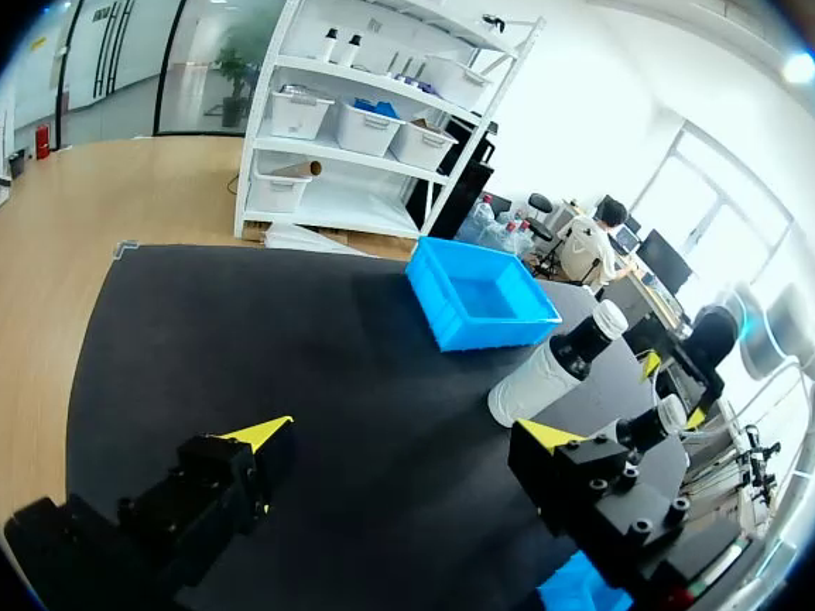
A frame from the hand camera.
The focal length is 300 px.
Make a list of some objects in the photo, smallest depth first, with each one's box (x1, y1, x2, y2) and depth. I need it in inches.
- white bottle: [487, 299, 627, 428], 11.1 in
- blue plastic bin: [405, 237, 561, 351], 20.2 in
- white metal shelf: [275, 55, 480, 124], 41.6 in
- white plastic bin: [271, 92, 335, 140], 42.2 in
- white plastic bin: [421, 56, 492, 110], 44.4 in
- white plastic bin: [336, 102, 404, 157], 47.0 in
- white metal shelf: [253, 120, 448, 185], 47.3 in
- cardboard tube: [270, 161, 322, 178], 51.4 in
- white plastic bin: [247, 165, 312, 213], 52.6 in
- white plastic bin: [391, 123, 458, 171], 53.3 in
- white metal shelf: [244, 176, 420, 238], 64.5 in
- clear plastic bottle: [477, 222, 517, 253], 72.9 in
- clear plastic bottle: [455, 195, 494, 244], 77.9 in

